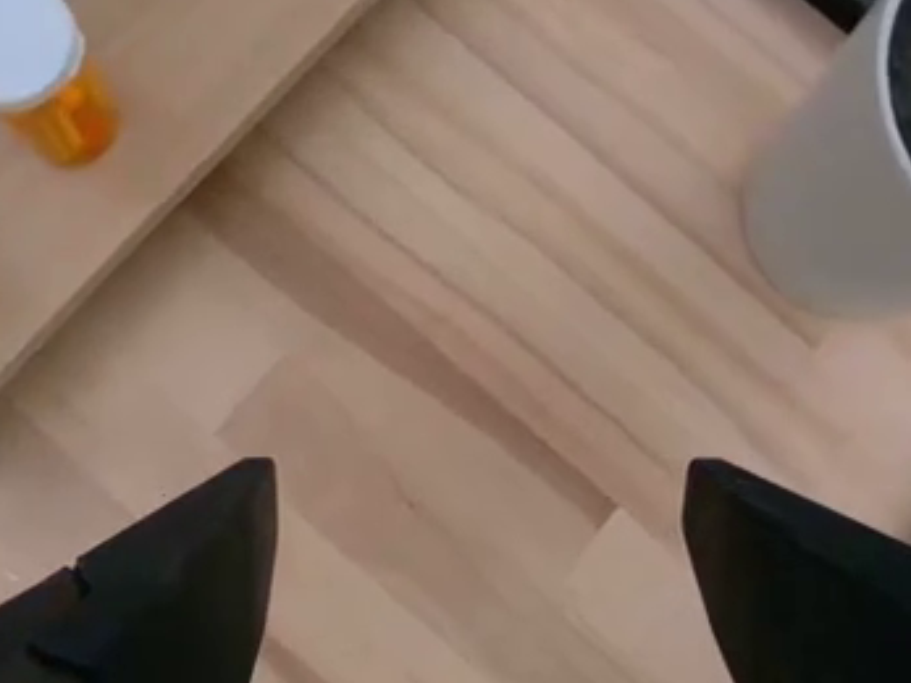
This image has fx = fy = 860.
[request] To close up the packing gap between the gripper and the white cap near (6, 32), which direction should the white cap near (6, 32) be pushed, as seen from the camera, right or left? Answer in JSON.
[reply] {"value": "right"}
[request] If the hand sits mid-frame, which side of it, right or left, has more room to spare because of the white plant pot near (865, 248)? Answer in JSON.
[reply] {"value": "left"}
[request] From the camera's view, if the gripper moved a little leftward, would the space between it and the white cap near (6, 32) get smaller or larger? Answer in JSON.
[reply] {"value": "smaller"}
